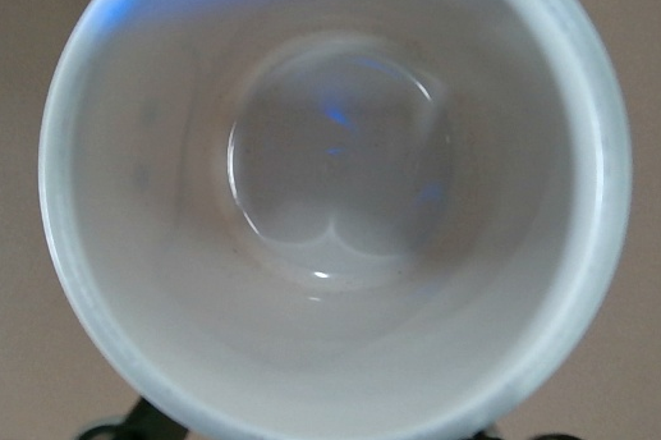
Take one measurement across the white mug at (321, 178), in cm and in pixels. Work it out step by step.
True size ≈ 9.5 cm
Edges: (40, 178), (629, 178)
Size in the image = 629 - 40 = 589 px
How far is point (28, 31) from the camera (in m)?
0.164
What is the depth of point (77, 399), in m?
0.178
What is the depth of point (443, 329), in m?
0.110
